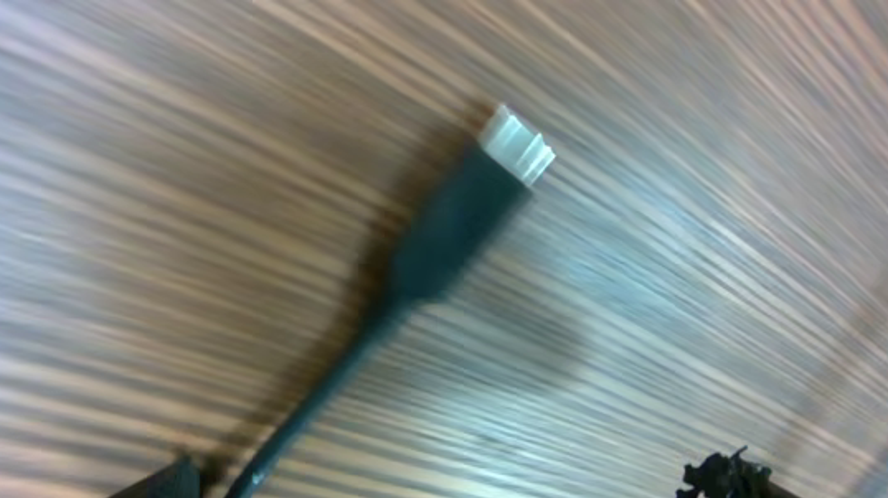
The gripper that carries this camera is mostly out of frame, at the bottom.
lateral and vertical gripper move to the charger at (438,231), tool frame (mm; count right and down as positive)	-3, -45
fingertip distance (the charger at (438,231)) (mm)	46
